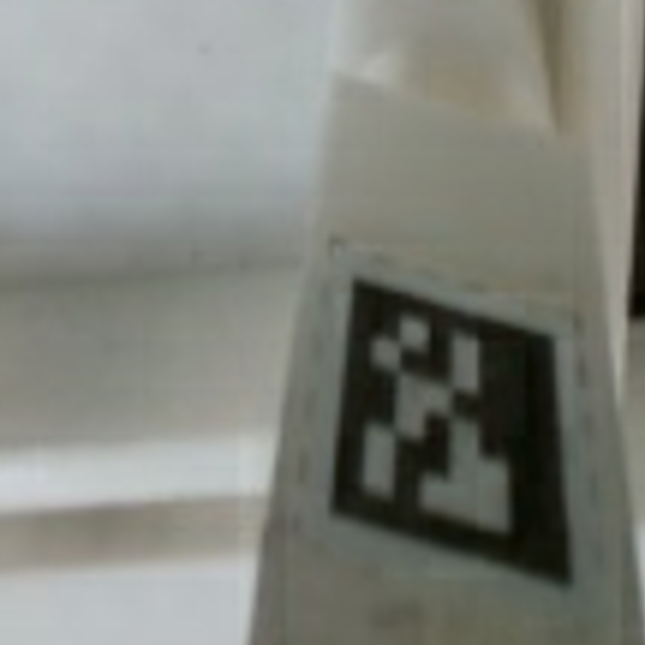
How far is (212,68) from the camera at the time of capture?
14.7cm

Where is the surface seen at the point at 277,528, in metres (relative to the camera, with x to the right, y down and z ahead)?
(-0.004, 0.009, 0.076)

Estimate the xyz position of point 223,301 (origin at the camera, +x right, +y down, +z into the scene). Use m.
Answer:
(-0.016, -0.002, 0.155)

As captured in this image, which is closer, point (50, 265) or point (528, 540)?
point (528, 540)

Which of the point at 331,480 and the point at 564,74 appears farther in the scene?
the point at 564,74

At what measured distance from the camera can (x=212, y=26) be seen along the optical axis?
145 millimetres

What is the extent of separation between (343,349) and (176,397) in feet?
0.208

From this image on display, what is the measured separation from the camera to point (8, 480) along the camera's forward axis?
0.143 metres

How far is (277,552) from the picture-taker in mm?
75

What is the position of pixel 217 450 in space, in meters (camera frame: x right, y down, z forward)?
(-0.016, 0.011, 0.141)

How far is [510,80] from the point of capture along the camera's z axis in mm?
120

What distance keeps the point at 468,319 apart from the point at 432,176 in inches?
0.56

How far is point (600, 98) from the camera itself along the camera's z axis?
0.124m

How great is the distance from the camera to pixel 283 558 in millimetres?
74

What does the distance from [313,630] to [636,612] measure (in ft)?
0.088

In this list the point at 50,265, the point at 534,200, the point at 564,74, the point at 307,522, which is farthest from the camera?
the point at 50,265

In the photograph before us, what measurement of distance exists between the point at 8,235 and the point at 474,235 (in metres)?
0.090

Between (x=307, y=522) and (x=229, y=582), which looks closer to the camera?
(x=307, y=522)

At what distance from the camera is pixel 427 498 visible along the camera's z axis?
3.13 inches

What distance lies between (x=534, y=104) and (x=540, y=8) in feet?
0.065

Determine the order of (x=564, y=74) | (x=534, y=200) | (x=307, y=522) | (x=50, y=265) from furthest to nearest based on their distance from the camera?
(x=50, y=265)
(x=564, y=74)
(x=534, y=200)
(x=307, y=522)

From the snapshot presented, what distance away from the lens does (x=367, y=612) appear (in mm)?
73

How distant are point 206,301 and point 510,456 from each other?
8.1 cm
